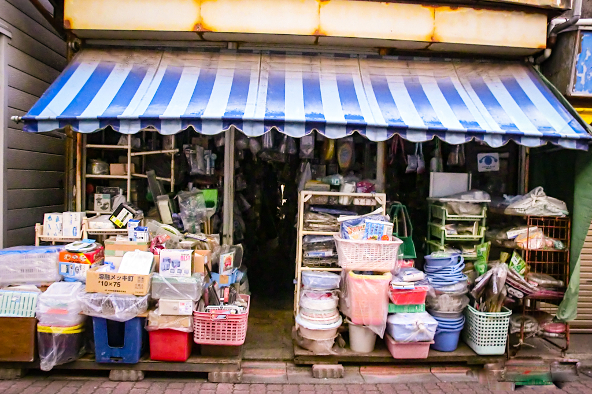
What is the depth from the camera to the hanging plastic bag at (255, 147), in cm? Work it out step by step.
Edges: (255, 137), (255, 155)
Real size across the line of sight ≈ 28.7 cm
Size in pixels = 155 − 137 = 18 px
Focal length ≈ 350 px
Depth = focal length × real size ÷ size in pixels = 350 × 28.7 ÷ 18 = 558.1 cm
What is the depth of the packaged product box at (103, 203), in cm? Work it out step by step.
Edges: (102, 193), (102, 211)
Real size across the line of sight ≈ 27.9 cm
Size in pixels = 211 − 193 = 18 px
Depth = focal length × real size ÷ size in pixels = 350 × 27.9 ÷ 18 = 542.5 cm
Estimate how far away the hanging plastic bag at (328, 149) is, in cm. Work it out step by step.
Edges: (329, 138), (328, 161)
Real size across the line of sight ≈ 37.1 cm
Size in pixels = √((329 − 328)² + (161 − 138)²) = 23 px
Depth = focal length × real size ÷ size in pixels = 350 × 37.1 ÷ 23 = 564.6 cm
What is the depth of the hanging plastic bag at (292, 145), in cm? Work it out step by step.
Edges: (291, 137), (292, 154)
Real size across the line of sight ≈ 27.9 cm
Size in pixels = √((292 − 291)² + (154 − 137)²) = 17 px
Depth = focal length × real size ÷ size in pixels = 350 × 27.9 ÷ 17 = 574.4 cm
